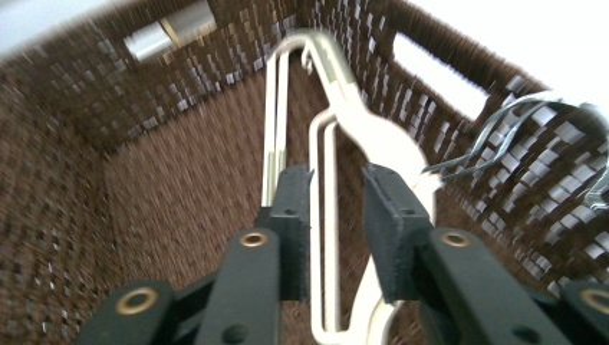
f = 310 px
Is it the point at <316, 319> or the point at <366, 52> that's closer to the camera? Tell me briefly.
The point at <316, 319>, it seems.
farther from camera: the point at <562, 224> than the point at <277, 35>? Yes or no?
no
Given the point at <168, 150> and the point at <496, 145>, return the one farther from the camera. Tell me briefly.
The farther one is the point at <168, 150>.
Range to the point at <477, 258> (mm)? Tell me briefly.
The point at <477, 258> sits about 62 millimeters away.
